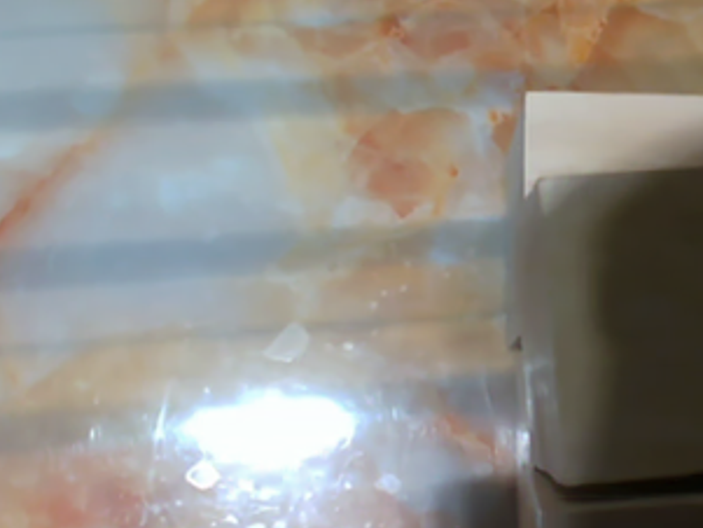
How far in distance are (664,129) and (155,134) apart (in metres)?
0.147

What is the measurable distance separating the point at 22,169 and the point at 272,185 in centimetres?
6.9

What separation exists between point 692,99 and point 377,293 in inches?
4.20

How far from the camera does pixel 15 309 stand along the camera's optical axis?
31.5 centimetres

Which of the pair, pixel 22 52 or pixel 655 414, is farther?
pixel 22 52

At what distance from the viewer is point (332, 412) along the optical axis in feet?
1.003

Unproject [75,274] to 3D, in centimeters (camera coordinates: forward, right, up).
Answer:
(31.5, -7.6, -0.3)

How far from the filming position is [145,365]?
1.019ft

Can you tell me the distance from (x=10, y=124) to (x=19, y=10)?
0.033 m

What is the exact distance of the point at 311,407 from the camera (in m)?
0.306

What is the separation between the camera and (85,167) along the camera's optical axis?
0.319m

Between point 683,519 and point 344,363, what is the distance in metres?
0.146

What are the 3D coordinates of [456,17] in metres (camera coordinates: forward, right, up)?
(0.319, 0.031, 0.073)

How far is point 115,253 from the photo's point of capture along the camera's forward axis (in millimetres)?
316

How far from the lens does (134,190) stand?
31.8 cm

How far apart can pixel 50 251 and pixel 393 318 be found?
0.321ft

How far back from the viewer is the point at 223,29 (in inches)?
12.69

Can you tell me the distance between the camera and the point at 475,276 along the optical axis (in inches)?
12.14

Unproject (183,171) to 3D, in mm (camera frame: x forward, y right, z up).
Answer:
(318, -47, 26)

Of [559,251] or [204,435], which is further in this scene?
[204,435]

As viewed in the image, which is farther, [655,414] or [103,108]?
[103,108]
